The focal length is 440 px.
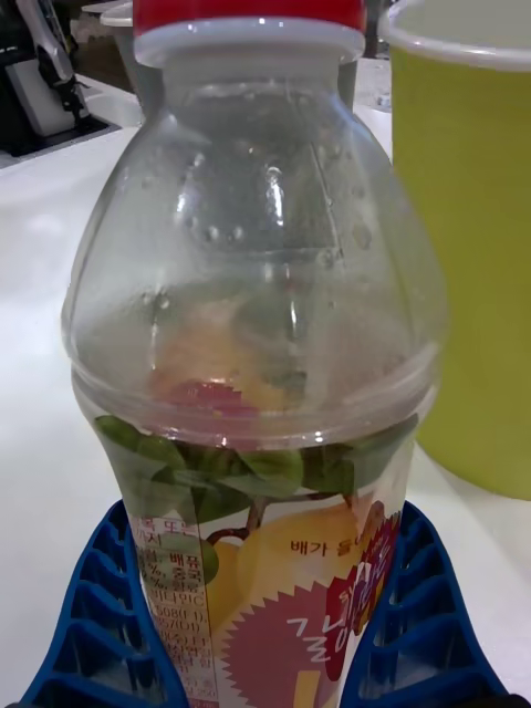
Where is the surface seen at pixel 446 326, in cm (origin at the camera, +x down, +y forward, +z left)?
(-1.4, 20.1, -8.6)

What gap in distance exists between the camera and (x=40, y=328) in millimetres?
436

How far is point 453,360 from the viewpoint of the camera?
21.6 cm

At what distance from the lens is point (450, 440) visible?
260 mm

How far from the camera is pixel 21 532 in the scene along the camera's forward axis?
0.914 ft

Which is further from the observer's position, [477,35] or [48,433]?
[48,433]

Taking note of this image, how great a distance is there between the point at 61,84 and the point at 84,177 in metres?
1.717

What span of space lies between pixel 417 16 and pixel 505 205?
125 millimetres

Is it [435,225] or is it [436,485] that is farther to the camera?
[436,485]

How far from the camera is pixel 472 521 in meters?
0.253

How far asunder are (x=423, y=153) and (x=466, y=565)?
0.212 meters

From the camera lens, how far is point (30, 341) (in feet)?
1.387

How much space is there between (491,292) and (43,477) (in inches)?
11.94

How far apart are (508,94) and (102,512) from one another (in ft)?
0.968

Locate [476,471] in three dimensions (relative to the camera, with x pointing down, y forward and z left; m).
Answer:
(0.069, 0.260, -0.130)

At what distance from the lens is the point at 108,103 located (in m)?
2.947

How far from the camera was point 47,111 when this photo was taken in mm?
2105

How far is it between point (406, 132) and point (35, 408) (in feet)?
1.096

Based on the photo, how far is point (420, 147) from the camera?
0.521ft

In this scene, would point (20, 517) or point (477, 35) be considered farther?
point (20, 517)

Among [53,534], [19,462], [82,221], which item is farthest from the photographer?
[82,221]

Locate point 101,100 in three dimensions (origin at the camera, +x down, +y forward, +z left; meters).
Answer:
(-1.773, 2.959, 1.100)

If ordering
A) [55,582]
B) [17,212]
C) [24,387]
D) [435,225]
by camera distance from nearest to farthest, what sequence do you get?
[435,225], [55,582], [24,387], [17,212]
